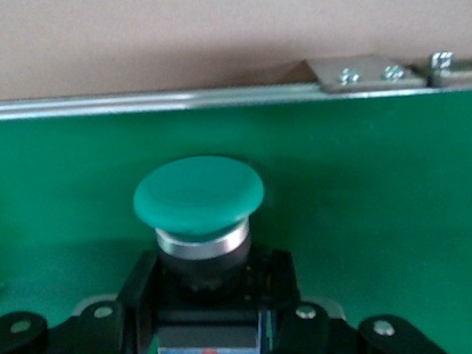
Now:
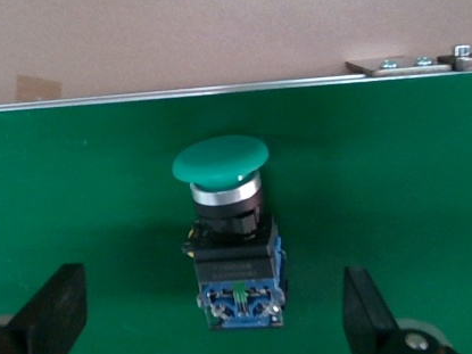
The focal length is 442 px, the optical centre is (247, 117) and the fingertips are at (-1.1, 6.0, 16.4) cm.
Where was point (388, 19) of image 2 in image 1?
[357, 10]
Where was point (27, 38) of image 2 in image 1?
out of view
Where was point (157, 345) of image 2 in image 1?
out of view
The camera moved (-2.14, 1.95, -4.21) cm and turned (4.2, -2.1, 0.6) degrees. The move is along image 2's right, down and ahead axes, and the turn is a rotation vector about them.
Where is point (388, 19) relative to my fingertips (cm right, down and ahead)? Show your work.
Same point in image 1: (357, 10)
Lens distortion: small
Corrected for the turn = (357, 10) rotated by (-4.2, 2.1, -0.6) degrees = (372, 42)
Shift in y = 42 − 19 = 23 px
Pixels from centre = 42 − 117 = -75 px
Depth = (focal length × move down − pixels from centre × move ahead) / shift = (442 × 1.95 − (-75) × (-4.21)) / 23 = (861.9 − 315.75) / 23 = 546.15 / 23 = 23.7 cm
Right of the camera = (x − centre x) × depth / focal length = (388 − 247) × 23.7 / 442 = 7.6 cm
Down from the camera = (y − centre y) × depth / focal length = (19 − 117) × 23.7 / 442 = -5.3 cm
From the fingertips = (right, down, depth) − fingertips = (7.6, -5.3, 23.7) − (-1.1, 6.0, 16.4) = (8.7, -11.3, 7.3) cm
Between the fingers? no
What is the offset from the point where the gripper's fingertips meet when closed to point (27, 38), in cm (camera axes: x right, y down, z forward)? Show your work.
Same point in image 1: out of view, so can't triangulate
Estimated depth ≈ 26.7 cm
Right of the camera ≈ -13.4 cm
Down from the camera ≈ -4.9 cm
From the fingertips = (right, down, depth) − fingertips = (-13.4, -4.9, 26.7) − (-1.1, 6.0, 16.4) = (-12.3, -10.9, 10.3) cm
Between the fingers? no
